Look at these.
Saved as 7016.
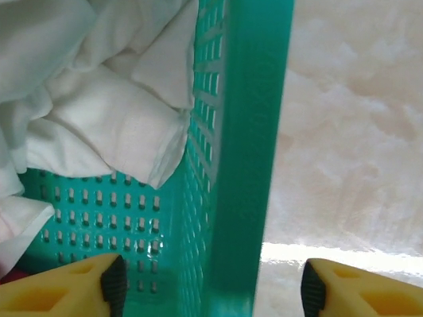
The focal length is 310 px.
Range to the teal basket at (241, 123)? The camera is 74 mm from the teal basket at (241, 123).
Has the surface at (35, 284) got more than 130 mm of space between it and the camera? No
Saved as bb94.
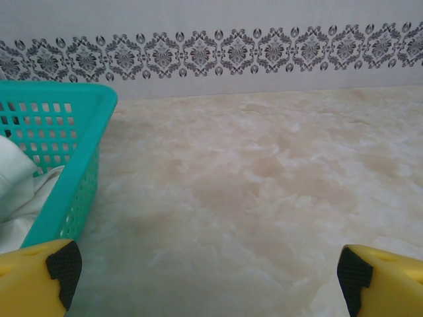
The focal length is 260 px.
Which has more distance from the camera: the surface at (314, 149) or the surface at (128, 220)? The surface at (314, 149) is further.
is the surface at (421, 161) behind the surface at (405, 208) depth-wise Yes
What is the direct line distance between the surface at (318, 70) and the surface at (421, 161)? Close to 217 mm.
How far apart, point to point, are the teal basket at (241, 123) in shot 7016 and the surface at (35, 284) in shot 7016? That's roughly 61 mm.
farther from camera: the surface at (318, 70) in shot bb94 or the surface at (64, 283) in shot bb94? The surface at (318, 70) in shot bb94, I'd say.
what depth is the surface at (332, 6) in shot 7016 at Around 163 mm.
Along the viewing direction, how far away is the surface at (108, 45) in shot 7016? Maybe 136 mm.
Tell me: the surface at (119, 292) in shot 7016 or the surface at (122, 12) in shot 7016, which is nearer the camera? Pretty sure it's the surface at (119, 292) in shot 7016.
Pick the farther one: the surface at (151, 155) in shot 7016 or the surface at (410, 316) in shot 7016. The surface at (151, 155) in shot 7016 is further.
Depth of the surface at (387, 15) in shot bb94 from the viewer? I'd estimate 395 mm.
